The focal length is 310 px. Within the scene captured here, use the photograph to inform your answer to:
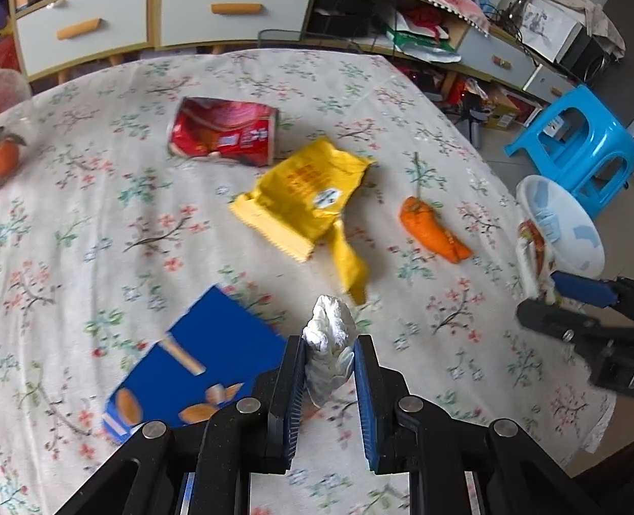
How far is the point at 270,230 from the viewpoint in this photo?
0.639 ft

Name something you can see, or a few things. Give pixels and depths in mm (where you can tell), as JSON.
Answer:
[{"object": "blue carton", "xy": [199, 370], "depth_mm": 137}, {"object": "worktop", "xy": [61, 227]}, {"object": "tissue wad", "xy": [328, 344], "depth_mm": 112}]

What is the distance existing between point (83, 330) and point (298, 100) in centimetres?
29.1

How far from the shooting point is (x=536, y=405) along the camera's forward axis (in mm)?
181

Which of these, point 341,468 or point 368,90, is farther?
point 368,90

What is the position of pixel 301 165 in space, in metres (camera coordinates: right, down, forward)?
(-0.013, -0.071, 0.234)

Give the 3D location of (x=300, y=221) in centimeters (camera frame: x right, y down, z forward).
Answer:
(-1.1, -2.4, 20.3)

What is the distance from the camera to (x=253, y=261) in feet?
0.651

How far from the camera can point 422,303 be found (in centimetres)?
20.8

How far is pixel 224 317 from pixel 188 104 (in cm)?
16.2

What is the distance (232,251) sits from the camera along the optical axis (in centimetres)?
19.8

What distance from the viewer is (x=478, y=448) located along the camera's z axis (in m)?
0.058

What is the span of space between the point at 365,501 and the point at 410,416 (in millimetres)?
115

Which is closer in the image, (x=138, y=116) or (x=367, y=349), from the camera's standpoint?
(x=367, y=349)

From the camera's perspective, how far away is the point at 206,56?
1.058ft

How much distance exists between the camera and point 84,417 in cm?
12.1

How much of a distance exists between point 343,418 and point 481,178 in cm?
29.0

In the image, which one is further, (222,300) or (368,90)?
(368,90)
